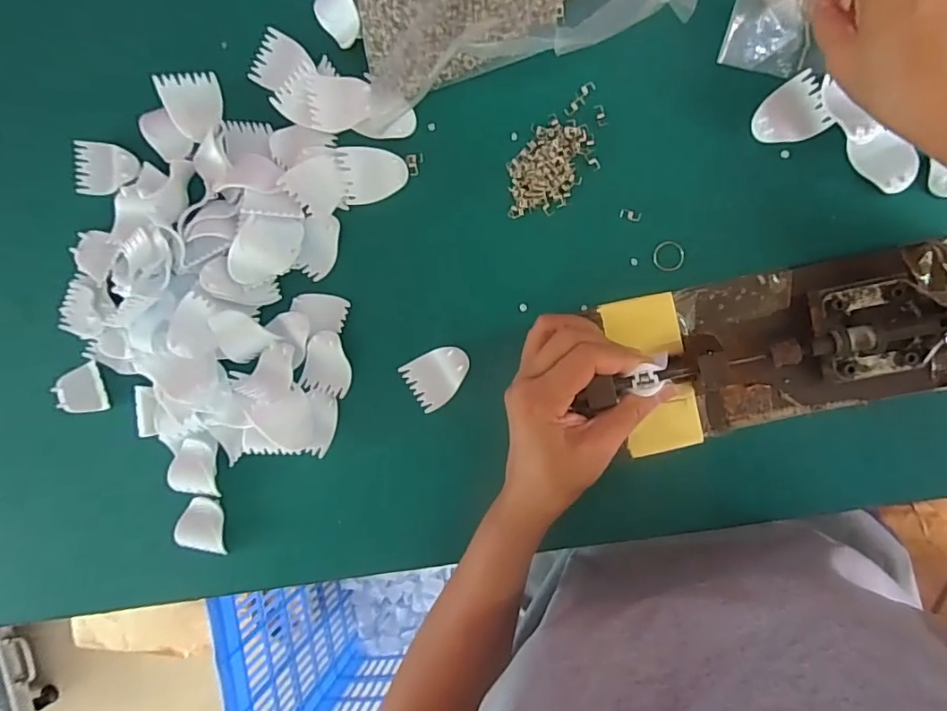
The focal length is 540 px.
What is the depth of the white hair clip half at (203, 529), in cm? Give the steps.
Edge pixels: (203, 496), (203, 551)
Physical size ~ 4.2 cm
Size in pixels = 551 - 496 = 55 px
Distance from the camera = focal length * physical size / size in pixels = 540 * 4.2 / 55 = 41.2 cm
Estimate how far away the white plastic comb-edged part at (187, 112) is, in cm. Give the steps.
Edge pixels: (159, 97), (222, 97)
Physical size ~ 4.6 cm
Size in pixels = 222 - 159 = 63 px
Distance from the camera = focal length * physical size / size in pixels = 540 * 4.6 / 63 = 39.4 cm
